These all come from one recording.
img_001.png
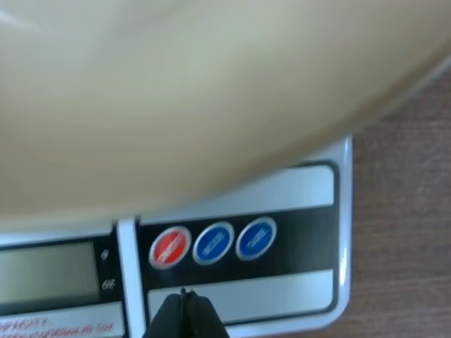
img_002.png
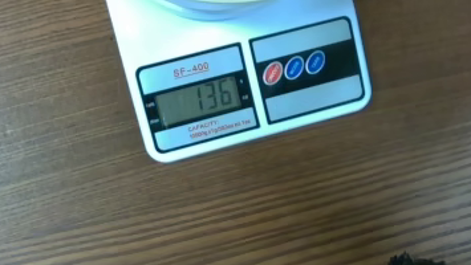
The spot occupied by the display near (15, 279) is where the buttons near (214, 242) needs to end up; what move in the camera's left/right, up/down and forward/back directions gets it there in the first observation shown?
Left by 64mm; down by 11mm; back by 6mm
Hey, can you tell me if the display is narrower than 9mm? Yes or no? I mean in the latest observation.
No
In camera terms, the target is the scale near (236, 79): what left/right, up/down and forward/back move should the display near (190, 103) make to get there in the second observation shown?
Right by 29mm; up by 16mm; forward by 1mm
